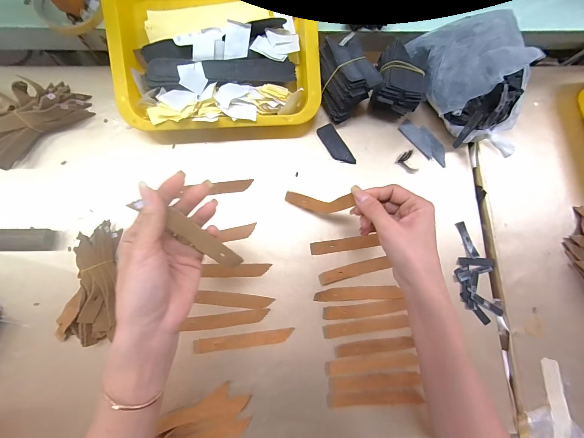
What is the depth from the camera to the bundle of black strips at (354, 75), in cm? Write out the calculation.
Edges: (335, 40), (335, 124)
True size across the view ~ 11.4 cm
Size in pixels = 124 - 40 = 84 px
Focal length ~ 270 px
Depth = focal length * true size / size in pixels = 270 * 11.4 / 84 = 36.6 cm
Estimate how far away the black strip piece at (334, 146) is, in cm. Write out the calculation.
Edges: (326, 124), (352, 164)
True size across the view ~ 6.8 cm
Size in pixels = sqrt((352 - 326)**2 + (164 - 124)**2) = 48 px
Depth = focal length * true size / size in pixels = 270 * 6.8 / 48 = 38.2 cm
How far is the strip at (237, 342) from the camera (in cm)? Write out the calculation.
Edges: (192, 347), (290, 334)
True size across the view ~ 12.6 cm
Size in pixels = sqrt((290 - 192)**2 + (347 - 334)**2) = 99 px
Depth = focal length * true size / size in pixels = 270 * 12.6 / 99 = 34.4 cm
